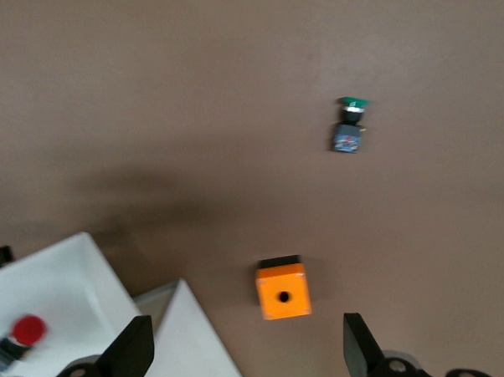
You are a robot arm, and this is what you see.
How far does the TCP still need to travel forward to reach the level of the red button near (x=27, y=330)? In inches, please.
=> The red button near (x=27, y=330) is 9.2 in ahead.
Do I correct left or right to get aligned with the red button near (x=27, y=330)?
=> Left, that's it.
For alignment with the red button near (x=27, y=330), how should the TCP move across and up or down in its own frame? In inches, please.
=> It's 11.7 in left and 5.2 in down.
